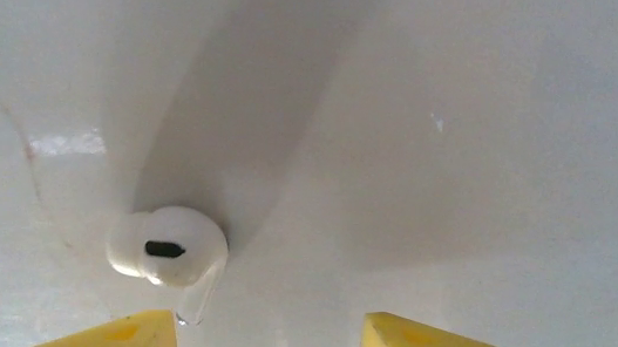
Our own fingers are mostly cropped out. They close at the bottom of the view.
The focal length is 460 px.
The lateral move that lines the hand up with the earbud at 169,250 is 1.9cm to the left.
